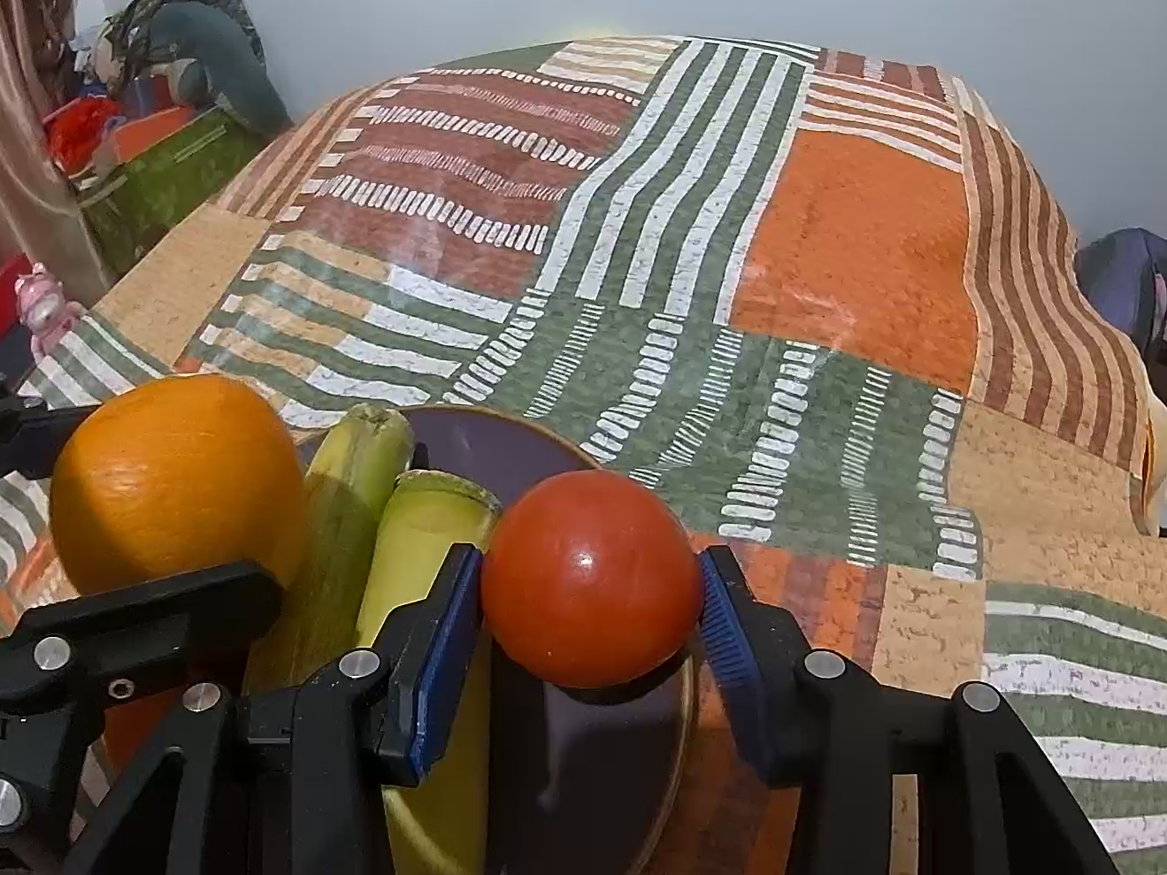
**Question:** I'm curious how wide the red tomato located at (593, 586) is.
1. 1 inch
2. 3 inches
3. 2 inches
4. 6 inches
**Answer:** 3

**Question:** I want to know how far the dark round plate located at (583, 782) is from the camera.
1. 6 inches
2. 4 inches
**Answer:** 2

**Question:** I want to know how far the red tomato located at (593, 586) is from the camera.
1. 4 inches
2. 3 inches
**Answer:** 1

